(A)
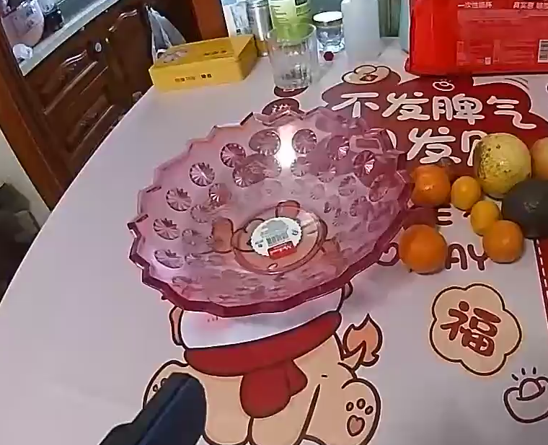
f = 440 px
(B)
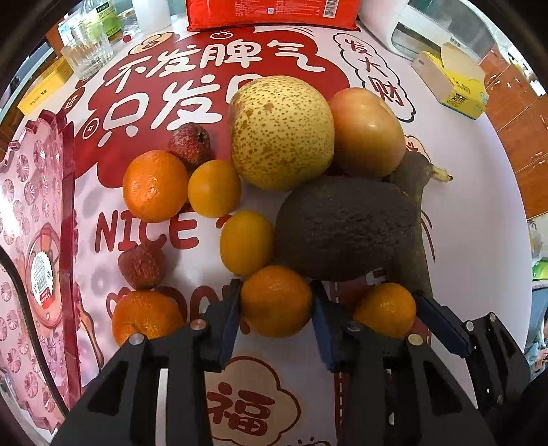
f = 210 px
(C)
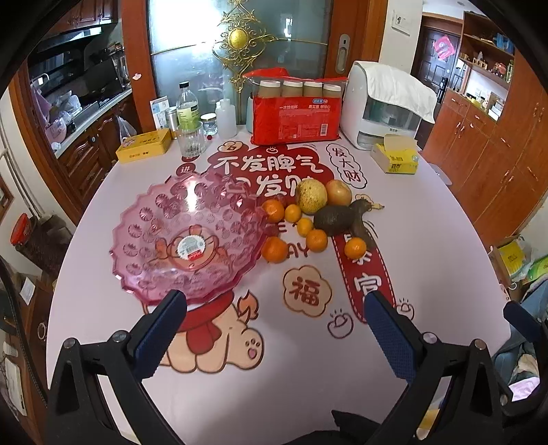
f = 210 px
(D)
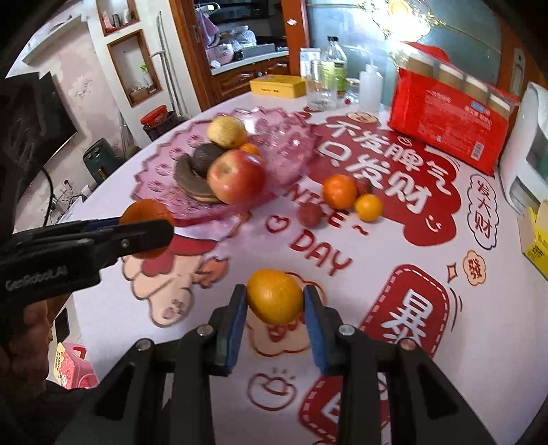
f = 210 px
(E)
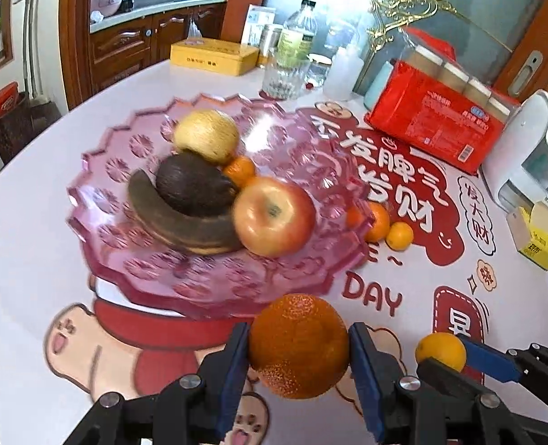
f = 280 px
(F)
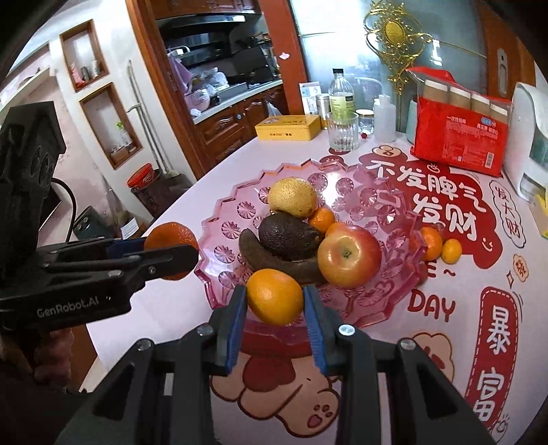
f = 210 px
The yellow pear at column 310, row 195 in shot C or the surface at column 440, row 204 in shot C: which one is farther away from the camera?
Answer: Farther: the surface at column 440, row 204 in shot C
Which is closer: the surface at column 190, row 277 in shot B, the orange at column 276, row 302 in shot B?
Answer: The orange at column 276, row 302 in shot B is the nearer one.
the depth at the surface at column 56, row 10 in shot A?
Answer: Estimated at 139.5 centimeters.
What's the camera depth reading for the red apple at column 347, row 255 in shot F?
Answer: It's about 19.8 centimeters away.
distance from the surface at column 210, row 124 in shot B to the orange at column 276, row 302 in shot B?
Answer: My estimate is 14.7 centimeters.
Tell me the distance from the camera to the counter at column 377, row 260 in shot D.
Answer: About 22.1 centimeters from the camera.
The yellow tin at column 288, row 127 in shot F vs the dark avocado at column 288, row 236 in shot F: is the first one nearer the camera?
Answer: No.
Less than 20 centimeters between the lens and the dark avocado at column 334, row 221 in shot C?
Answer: No.
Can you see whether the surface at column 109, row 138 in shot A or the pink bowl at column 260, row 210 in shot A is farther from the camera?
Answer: That's the surface at column 109, row 138 in shot A.
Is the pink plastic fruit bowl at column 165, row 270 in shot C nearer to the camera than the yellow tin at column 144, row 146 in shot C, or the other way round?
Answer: The pink plastic fruit bowl is in front.
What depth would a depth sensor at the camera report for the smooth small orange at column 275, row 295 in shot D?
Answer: That's 10.8 centimeters.
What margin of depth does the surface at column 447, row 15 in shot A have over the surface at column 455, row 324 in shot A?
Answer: Around 21.3 centimeters, I think.
